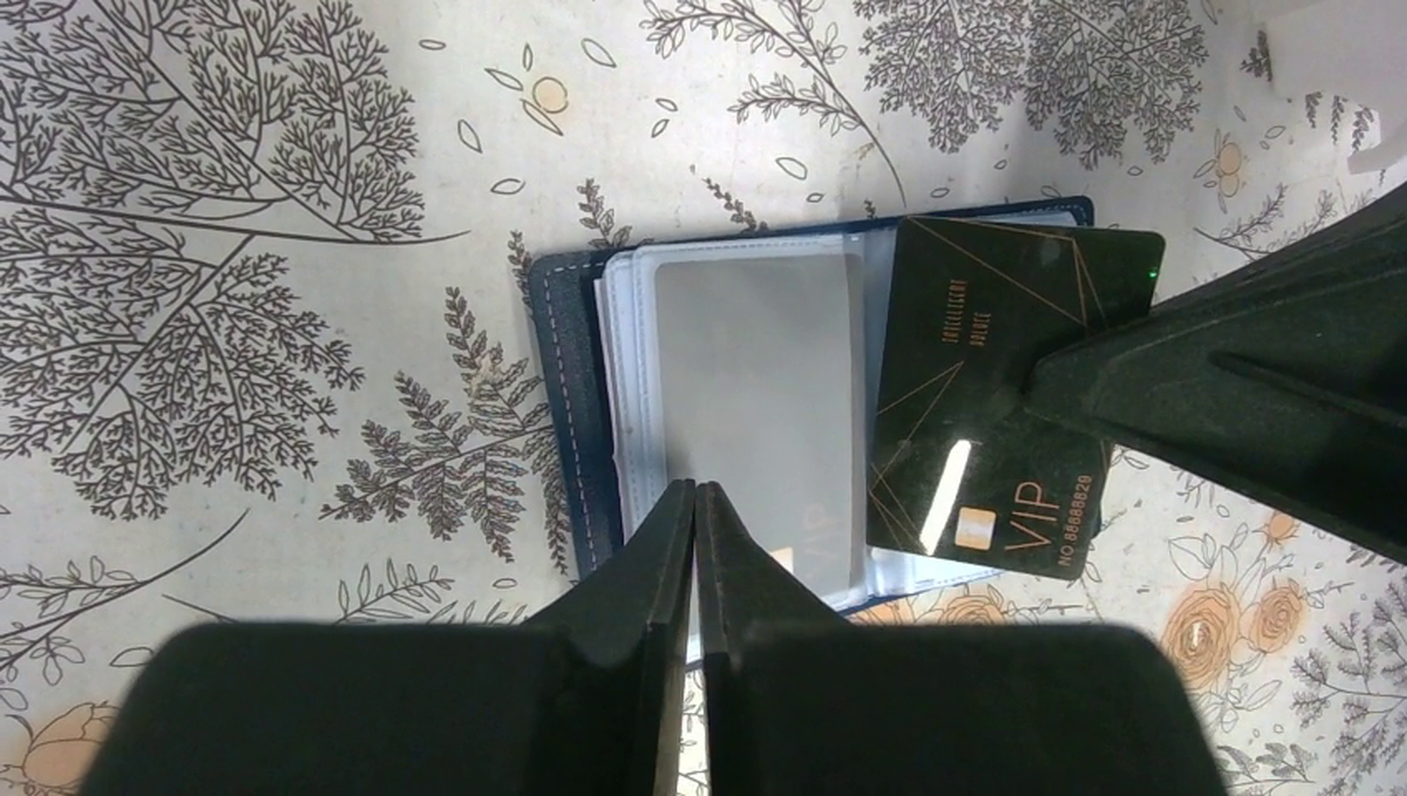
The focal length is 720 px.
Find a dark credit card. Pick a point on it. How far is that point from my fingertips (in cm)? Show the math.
Where the fingertips would meet: at (696, 495), depth ≈ 14.9 cm
Dark credit card: at (984, 473), depth ≈ 17.2 cm
Ahead = object depth − fingertip depth = 17.2 − 14.9 = 2.3 cm
Right of the fingertips ≈ 6.9 cm
Down from the fingertips ≈ -0.2 cm
Distance = √(ahead² + right² + down²) = √(2.3² + 6.9² + (-0.2)²) = 7.3 cm
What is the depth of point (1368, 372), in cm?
13.1
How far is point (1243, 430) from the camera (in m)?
0.143
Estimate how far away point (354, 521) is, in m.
0.149
